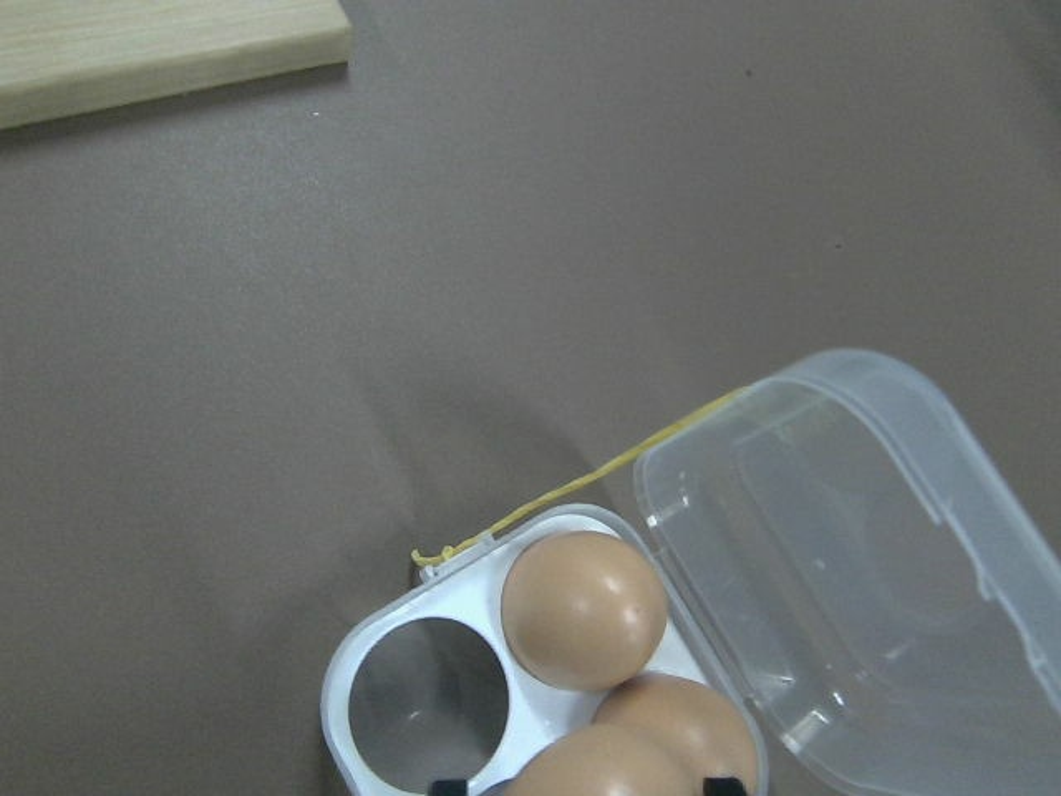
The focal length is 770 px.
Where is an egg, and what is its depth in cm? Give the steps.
Pixel: (584, 601)
Edge pixels: (501, 610), (667, 610)
Size in pixels = 667 - 501 = 166 px
Real size ≈ 4.4 cm
Depth = focal length · real size / size in pixels = 770 · 4.4 / 166 = 20.4 cm
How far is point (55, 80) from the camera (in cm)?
23.8
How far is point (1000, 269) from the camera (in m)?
0.387
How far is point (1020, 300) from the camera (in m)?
0.383
